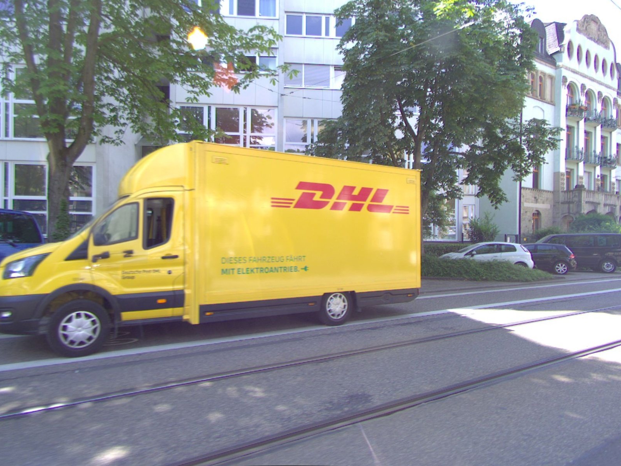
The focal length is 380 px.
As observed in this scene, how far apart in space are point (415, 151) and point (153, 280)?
13.4 meters

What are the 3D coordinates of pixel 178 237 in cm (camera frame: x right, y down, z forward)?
(-188, 6, 534)

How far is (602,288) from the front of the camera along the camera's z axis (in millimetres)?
12097

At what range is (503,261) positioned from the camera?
15.6 m

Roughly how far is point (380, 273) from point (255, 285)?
255 cm

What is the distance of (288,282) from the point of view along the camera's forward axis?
242 inches

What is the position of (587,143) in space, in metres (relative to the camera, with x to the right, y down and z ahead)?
(24.94, -7.82, 35.90)

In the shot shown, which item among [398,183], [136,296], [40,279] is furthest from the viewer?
[398,183]

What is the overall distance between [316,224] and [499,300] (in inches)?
227

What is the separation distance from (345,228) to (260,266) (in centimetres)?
175

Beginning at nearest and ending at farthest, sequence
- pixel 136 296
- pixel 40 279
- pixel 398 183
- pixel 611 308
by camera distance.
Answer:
1. pixel 40 279
2. pixel 136 296
3. pixel 398 183
4. pixel 611 308

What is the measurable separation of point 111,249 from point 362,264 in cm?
415

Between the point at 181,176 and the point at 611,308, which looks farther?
the point at 611,308

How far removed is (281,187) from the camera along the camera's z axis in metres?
6.11

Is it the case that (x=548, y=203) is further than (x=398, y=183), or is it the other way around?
(x=548, y=203)

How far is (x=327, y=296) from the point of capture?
6.62 meters

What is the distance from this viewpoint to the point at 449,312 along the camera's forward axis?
795 cm

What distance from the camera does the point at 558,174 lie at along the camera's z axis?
33.2m

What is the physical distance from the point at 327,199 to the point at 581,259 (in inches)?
771

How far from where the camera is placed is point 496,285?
1293 cm

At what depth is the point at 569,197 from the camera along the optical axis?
3190 cm

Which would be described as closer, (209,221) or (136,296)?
(136,296)

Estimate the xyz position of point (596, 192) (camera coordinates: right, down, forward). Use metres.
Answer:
(23.81, -3.27, 33.15)
